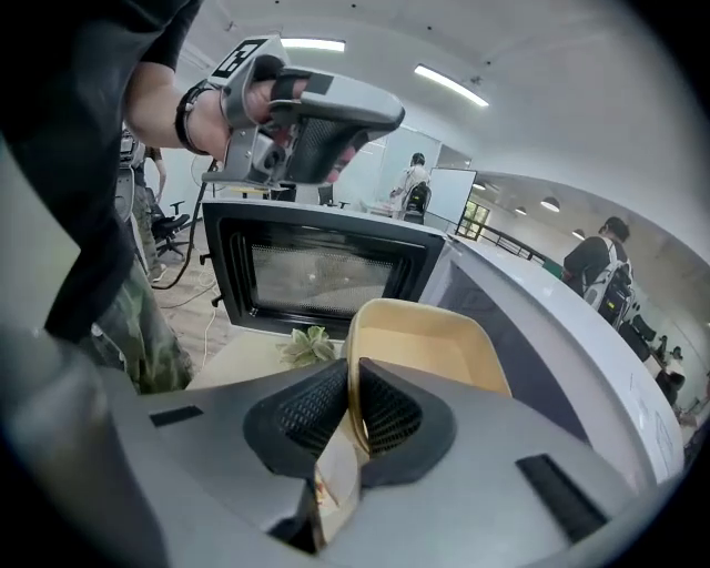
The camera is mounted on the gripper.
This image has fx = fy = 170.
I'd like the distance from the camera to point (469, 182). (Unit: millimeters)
2136 millimeters.
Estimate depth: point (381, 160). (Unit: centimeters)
It's roughly 305.5 centimeters from the lens.
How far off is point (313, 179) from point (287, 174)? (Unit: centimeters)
Just about 3.4 centimeters.
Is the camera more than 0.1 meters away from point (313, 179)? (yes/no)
yes
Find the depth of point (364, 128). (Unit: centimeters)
Around 12.5 centimeters.
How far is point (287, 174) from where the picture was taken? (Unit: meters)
Around 0.174 meters.
